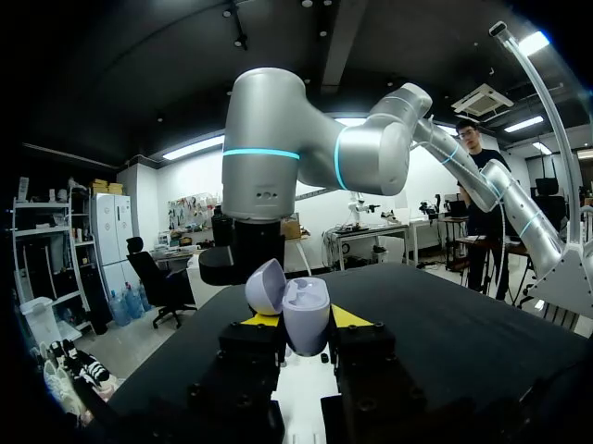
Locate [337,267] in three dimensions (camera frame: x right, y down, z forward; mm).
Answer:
(364, 461, 2548)

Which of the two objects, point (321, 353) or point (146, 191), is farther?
point (146, 191)

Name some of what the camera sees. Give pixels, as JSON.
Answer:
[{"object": "small lavender case", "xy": [306, 319]}]

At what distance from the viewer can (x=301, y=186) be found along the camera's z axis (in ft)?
10.042

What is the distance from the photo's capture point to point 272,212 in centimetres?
21.4

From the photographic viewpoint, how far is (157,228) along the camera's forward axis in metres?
2.931

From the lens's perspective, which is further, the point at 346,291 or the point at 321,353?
the point at 346,291

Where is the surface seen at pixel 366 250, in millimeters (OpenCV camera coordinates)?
(931, 285, 3146)

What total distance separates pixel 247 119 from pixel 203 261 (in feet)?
0.584

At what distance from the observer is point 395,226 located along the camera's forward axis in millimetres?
2286

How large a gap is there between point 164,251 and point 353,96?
404.7cm

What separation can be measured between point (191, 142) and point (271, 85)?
3.346m

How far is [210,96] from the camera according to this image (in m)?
2.280

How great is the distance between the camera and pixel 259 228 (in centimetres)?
22.8

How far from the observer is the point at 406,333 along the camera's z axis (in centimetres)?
27.1

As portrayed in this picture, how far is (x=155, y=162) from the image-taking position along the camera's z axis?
9.348 ft

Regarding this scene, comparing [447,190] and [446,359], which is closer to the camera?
[446,359]

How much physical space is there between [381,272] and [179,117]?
382.7 cm
